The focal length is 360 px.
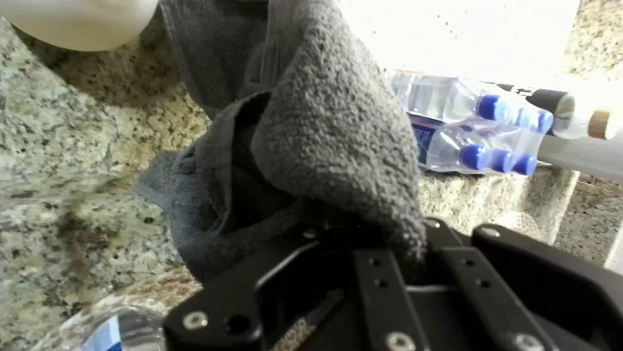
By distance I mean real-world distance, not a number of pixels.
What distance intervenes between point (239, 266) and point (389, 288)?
0.143ft

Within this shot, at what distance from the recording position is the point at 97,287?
29.3cm

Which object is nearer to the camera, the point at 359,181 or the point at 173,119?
the point at 359,181

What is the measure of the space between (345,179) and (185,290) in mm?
264

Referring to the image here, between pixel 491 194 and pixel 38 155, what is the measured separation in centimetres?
63.4

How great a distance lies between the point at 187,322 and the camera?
0.082 metres

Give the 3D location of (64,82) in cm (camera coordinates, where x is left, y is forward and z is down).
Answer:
(23.1, 33.1, -8.7)

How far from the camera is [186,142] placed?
41.1cm

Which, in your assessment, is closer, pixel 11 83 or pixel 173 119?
pixel 11 83

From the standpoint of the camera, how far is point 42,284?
27.0cm

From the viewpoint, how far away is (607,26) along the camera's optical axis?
768 mm

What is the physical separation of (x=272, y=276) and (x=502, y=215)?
67.4cm

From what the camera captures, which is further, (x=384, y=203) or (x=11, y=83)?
(x=11, y=83)

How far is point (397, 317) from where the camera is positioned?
0.246 feet

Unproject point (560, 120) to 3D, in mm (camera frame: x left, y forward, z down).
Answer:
(-381, 552, -86)

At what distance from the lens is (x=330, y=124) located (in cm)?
11.6

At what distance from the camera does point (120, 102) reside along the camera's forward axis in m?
0.362

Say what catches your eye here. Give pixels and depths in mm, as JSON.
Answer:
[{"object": "cloth", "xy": [336, 131], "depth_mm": 116}]
